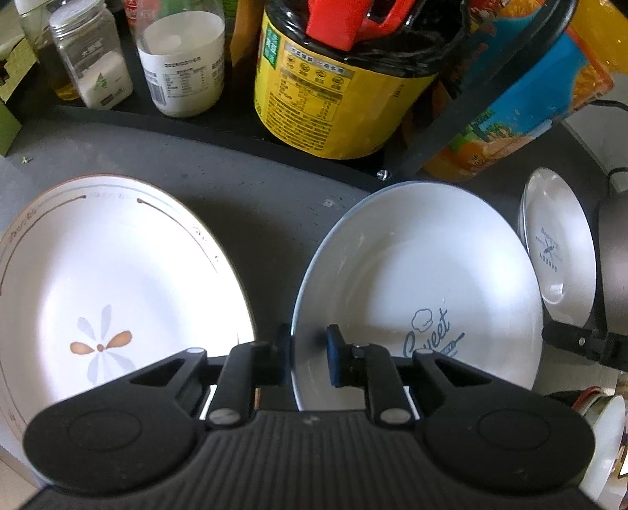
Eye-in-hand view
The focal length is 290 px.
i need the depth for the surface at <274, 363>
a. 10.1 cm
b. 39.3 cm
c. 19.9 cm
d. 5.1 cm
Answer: a
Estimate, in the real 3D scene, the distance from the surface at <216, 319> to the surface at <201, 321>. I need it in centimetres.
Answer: 1.2 cm
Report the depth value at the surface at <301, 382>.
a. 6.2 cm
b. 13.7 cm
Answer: b
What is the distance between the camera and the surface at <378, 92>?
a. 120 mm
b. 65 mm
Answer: a
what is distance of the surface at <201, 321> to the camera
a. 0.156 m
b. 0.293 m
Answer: a
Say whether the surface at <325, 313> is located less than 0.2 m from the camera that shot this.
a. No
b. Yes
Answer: b
